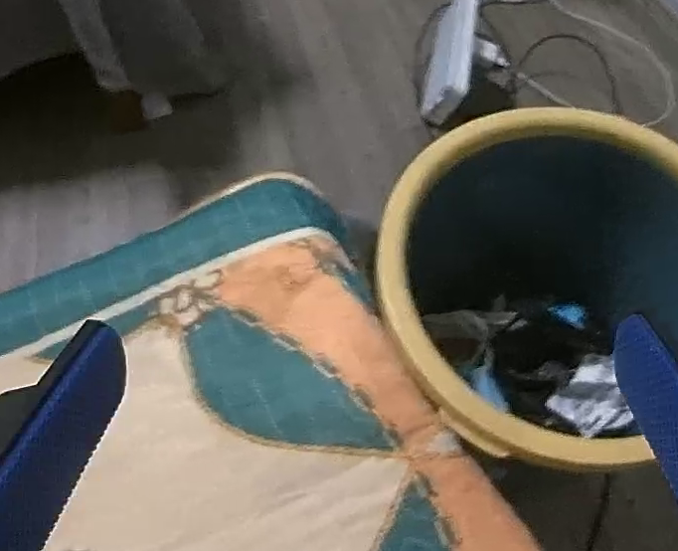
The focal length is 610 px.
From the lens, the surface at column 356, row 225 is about 689 millimeters away.
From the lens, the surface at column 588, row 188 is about 442 millimeters away.
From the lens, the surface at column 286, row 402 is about 336 millimeters away.
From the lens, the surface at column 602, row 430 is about 457 millimeters away.
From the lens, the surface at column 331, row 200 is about 712 millimeters away.
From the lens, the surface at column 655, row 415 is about 95 millimeters away.
